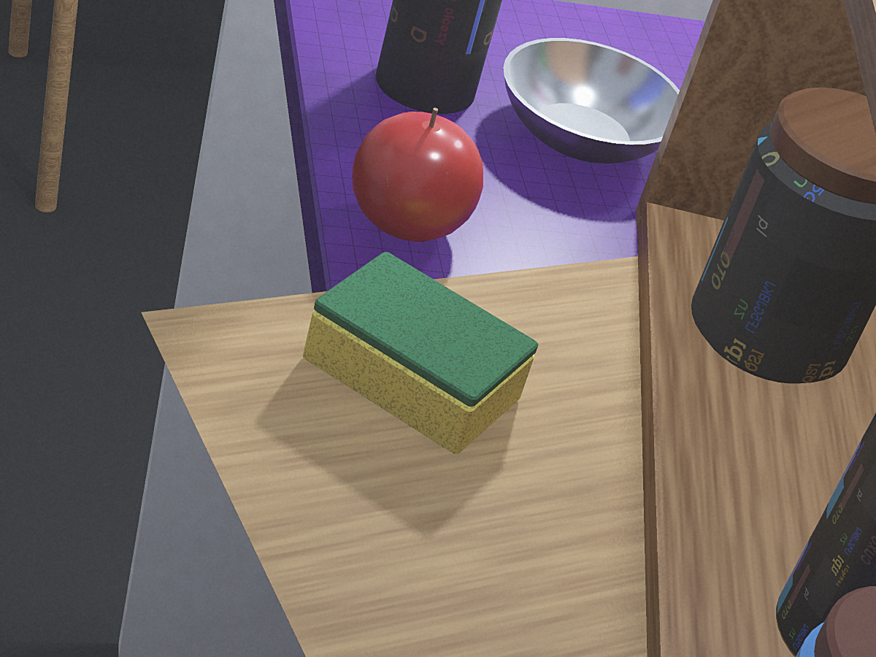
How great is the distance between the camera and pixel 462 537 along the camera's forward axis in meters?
0.719

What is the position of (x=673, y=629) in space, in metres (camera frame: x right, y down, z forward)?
(0.095, 0.121, 0.681)

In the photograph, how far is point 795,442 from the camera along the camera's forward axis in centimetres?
79.1

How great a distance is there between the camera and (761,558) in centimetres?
72.5

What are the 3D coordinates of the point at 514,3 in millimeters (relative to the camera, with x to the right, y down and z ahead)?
(50, -212, 1104)

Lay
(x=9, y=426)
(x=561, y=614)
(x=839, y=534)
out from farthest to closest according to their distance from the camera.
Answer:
1. (x=9, y=426)
2. (x=561, y=614)
3. (x=839, y=534)

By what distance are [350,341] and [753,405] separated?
0.645 ft

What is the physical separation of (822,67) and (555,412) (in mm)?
233

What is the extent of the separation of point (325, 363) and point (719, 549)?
0.195 meters

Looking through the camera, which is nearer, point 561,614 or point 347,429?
point 561,614

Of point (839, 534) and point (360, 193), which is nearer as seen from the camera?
point (839, 534)

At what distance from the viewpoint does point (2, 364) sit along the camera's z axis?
200.6 centimetres

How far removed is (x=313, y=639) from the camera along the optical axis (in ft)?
2.160

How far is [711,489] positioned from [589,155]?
0.848 feet

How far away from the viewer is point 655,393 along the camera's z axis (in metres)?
0.796

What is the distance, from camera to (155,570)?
5.375ft

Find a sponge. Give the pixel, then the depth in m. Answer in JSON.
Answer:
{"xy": [419, 351], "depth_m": 0.751}

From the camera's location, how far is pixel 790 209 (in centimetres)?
76.5
